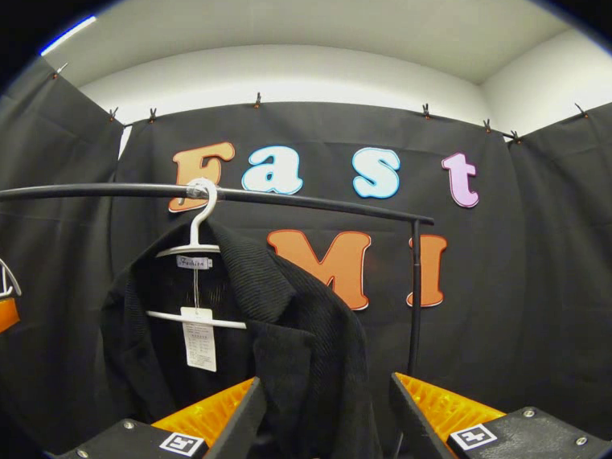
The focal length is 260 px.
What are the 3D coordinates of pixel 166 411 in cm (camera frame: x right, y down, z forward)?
(-22.0, 29.6, 24.5)

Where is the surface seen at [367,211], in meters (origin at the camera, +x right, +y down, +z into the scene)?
(0.112, -0.040, 0.457)

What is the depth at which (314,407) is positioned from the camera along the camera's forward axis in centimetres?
21.3

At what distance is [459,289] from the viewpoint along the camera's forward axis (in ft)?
2.86

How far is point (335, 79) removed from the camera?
117.2cm

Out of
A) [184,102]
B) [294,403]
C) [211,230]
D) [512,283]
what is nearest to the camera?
[294,403]

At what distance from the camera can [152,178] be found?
1037mm

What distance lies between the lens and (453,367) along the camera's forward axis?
798 mm

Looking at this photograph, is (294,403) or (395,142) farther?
(395,142)

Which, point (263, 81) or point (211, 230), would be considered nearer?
point (211, 230)

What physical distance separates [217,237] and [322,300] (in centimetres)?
15.0

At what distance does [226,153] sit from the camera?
1.05m

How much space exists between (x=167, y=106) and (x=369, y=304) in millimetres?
1561

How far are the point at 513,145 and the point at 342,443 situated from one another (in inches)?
59.11

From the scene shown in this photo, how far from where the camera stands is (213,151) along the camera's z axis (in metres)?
1.05

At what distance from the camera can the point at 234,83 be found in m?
1.19

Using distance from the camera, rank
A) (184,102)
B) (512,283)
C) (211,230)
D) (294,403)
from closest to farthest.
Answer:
1. (294,403)
2. (211,230)
3. (512,283)
4. (184,102)

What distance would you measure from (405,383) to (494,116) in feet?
5.70

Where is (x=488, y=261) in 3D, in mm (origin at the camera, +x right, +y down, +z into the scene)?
(777, 131, 883)

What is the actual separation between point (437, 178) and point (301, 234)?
639 millimetres

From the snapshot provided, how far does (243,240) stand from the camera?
0.940 ft

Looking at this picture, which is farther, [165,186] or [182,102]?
[182,102]

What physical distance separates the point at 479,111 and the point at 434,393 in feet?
5.51
